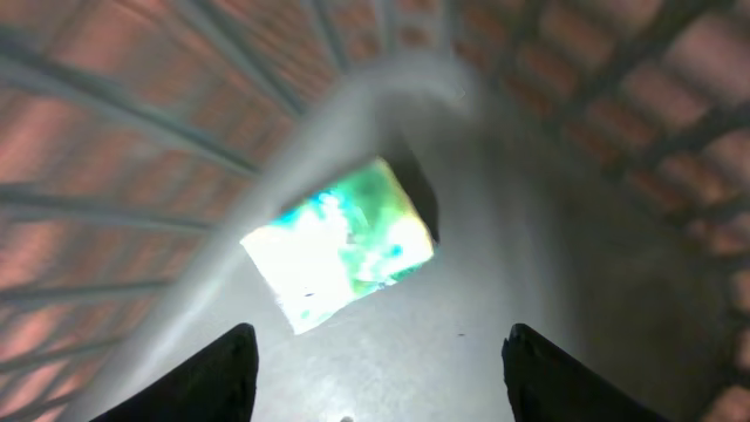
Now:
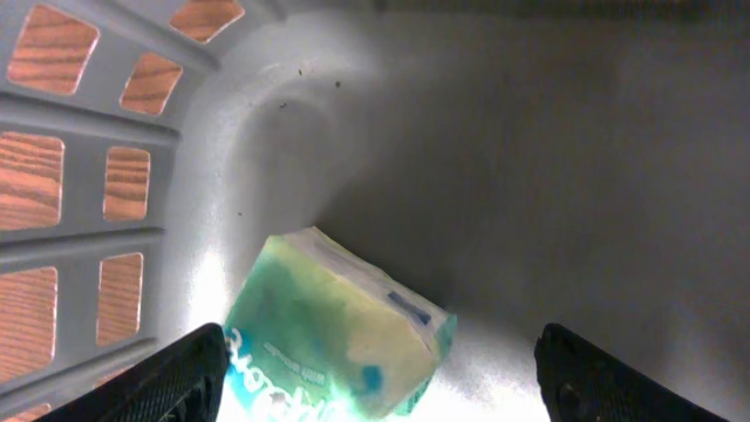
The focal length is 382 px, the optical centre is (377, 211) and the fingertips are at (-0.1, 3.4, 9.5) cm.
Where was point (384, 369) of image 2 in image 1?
[403, 248]
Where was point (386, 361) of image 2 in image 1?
[405, 245]
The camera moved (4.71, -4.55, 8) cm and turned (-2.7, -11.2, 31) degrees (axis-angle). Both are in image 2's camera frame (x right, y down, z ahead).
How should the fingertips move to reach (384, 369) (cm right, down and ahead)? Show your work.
In image 1: (403, 248)
Lens distortion: small
With the camera's turn undone = (403, 248) rotated by (2.7, 11.2, -31) degrees = (487, 192)
Parallax in y = 192 - 369 = -177 px
Pixels from centre = 192 - 211 = -19 px
Depth = (focal length * move down - pixels from centre * move ahead) / parallax = (382 * (-4.55) - (-19) * 8) / (-177) = (-1738.1 - (-152)) / (-177) = -1586.1 / (-177) = 9.0 cm
Right of the camera = (x - centre x) * depth / focal length = (384 - 377) * 9.0 / 382 = 0.2 cm
Down from the camera = (y - centre y) * depth / focal length = (369 - 211) * 9.0 / 382 = 3.7 cm
From the fingertips = (right, down, depth) - fingertips = (0.2, 3.7, 9.0) - (-0.1, 3.4, 9.5) = (0.3, 0.3, -0.5) cm
Between the fingers? yes
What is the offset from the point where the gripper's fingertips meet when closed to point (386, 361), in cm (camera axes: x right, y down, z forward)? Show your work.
In image 1: (405, 245)
Lens distortion: small
With the camera's turn undone = (405, 245) rotated by (2.7, 11.2, -31) degrees = (488, 188)
Parallax in y = 188 - 361 = -173 px
Pixels from centre = 188 - 211 = -23 px
Depth = (focal length * move down - pixels from centre * move ahead) / parallax = (382 * (-4.55) - (-23) * 8) / (-173) = (-1738.1 - (-184)) / (-173) = -1554.1 / (-173) = 9.0 cm
Right of the camera = (x - centre x) * depth / focal length = (386 - 377) * 9.0 / 382 = 0.2 cm
Down from the camera = (y - centre y) * depth / focal length = (361 - 211) * 9.0 / 382 = 3.5 cm
From the fingertips = (right, down, depth) - fingertips = (0.2, 3.5, 9.0) - (-0.1, 3.4, 9.5) = (0.3, 0.1, -0.5) cm
Between the fingers? yes
